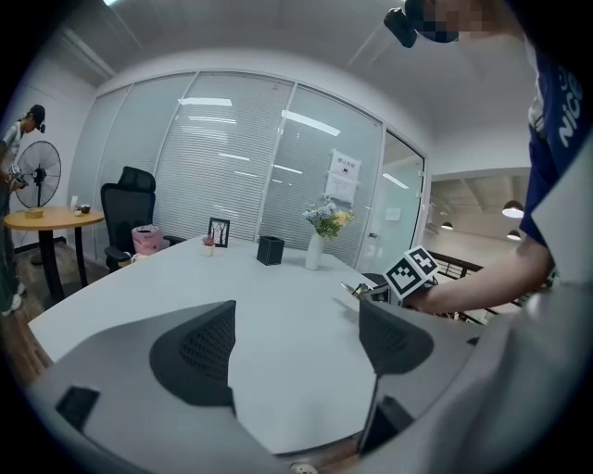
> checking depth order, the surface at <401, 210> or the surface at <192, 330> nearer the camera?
The surface at <192, 330> is nearer the lens.
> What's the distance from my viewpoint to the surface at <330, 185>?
125.5 cm.
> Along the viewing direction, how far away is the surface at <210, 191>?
That's 103.2 cm.
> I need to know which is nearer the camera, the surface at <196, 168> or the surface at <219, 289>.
The surface at <219, 289> is nearer.
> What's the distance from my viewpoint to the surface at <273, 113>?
Roughly 102.5 cm from the viewpoint.
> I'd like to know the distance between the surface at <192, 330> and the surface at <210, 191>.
Somewhere around 128.2 cm.
